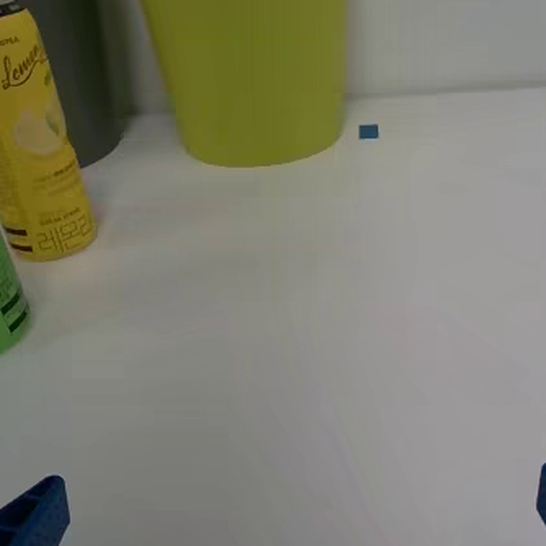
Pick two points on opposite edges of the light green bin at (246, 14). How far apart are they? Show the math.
Actual span ~ 16.6 cm
Edges: (149, 24), (345, 5)
Span in pixels = sqrt((345 - 149)**2 + (24 - 5)**2) = 197 px
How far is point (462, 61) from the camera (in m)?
0.693
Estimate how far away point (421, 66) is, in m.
0.696
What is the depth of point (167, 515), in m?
0.274
